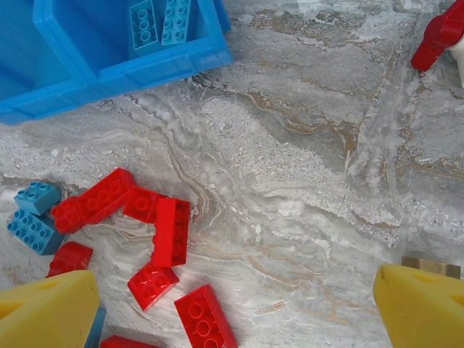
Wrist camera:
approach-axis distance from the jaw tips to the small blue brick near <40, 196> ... 8 inches
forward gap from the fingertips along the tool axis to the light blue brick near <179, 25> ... 11 inches
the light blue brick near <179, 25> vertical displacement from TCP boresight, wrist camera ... up: 3 inches
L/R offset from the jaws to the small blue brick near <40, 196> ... left: 9 inches
